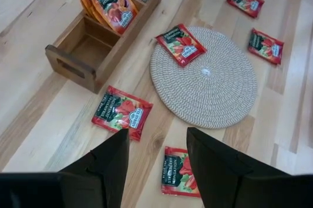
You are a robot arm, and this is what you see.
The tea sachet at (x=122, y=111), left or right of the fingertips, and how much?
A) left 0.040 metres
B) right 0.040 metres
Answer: A
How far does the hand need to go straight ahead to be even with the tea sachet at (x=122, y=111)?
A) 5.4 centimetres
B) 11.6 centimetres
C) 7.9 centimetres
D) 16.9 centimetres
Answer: D
